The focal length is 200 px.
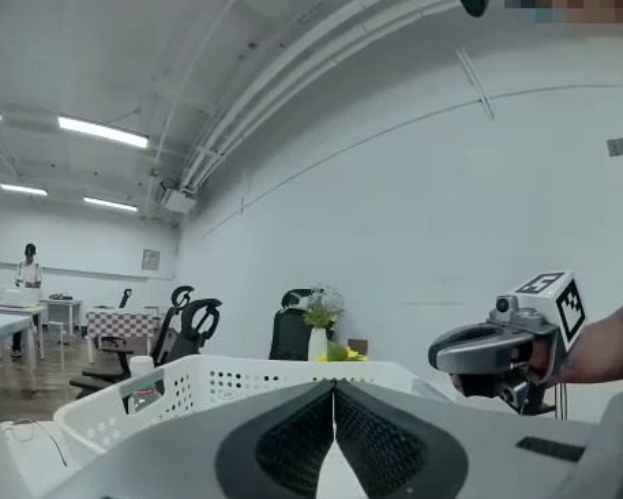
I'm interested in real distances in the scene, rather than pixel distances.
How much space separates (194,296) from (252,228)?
7.879ft

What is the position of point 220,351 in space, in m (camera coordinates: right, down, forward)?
(-1.262, 1.332, 2.469)

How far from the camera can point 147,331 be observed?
259.0 centimetres

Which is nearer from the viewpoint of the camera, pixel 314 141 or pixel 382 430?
pixel 382 430

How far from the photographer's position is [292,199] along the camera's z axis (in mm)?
1830

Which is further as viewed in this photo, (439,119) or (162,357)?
(162,357)

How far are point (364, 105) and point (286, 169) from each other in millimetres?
911

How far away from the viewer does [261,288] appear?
6.355 feet

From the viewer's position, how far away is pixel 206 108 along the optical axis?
8.389 ft

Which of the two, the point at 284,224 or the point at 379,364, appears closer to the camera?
the point at 379,364

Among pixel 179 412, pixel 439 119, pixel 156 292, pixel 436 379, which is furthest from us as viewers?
pixel 156 292

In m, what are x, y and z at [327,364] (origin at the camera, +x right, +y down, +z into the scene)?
(0.024, 0.186, 0.299)

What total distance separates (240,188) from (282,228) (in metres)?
1.310

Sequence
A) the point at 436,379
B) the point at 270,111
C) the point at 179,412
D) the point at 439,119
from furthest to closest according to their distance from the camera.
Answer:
the point at 270,111 > the point at 439,119 > the point at 436,379 > the point at 179,412

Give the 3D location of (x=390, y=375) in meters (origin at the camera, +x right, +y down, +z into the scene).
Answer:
(0.123, 0.196, 0.269)

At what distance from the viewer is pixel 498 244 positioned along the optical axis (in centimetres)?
69.9

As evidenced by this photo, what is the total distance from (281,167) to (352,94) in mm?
949

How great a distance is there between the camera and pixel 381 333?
3.306 ft

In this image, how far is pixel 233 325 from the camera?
2.254 meters

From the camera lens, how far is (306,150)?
72.53 inches

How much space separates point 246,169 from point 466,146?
2583mm

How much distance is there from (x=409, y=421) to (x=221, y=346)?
2968mm

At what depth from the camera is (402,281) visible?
38.98 inches
